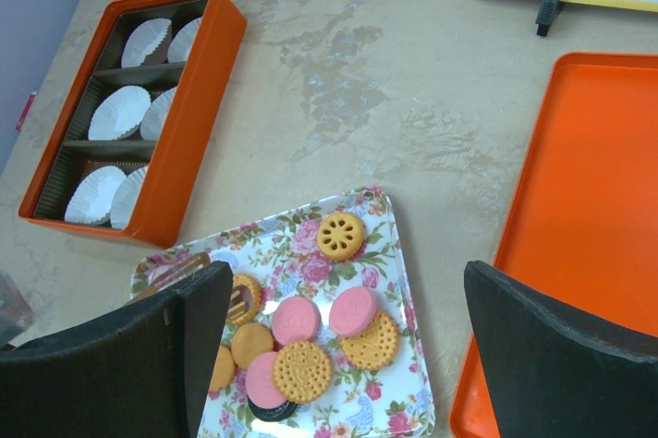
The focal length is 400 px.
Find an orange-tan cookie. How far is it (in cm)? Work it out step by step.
Position in the image: (342, 230)
Opposite edges: (322, 253), (358, 218)
Size in the image = √((358 − 322)² + (253 − 218)²) = 50 px
True size ≈ 4.4 cm
Depth = focal length × true size ÷ size in the image = 400 × 4.4 ÷ 50 = 35.2 cm
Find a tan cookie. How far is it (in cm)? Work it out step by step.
Position in the image: (301, 365)
Opposite edges: (288, 344), (315, 398)
Size in the image = √((315 − 288)² + (398 − 344)²) = 60 px
True size ≈ 4.6 cm
Depth = focal length × true size ÷ size in the image = 400 × 4.6 ÷ 60 = 30.7 cm
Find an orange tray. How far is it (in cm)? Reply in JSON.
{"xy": [622, 212], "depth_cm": 29.2}
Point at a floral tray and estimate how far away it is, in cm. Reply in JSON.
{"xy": [374, 407], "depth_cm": 31.2}
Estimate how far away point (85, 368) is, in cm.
6.8
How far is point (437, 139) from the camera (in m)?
0.366
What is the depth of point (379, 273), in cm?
34.4
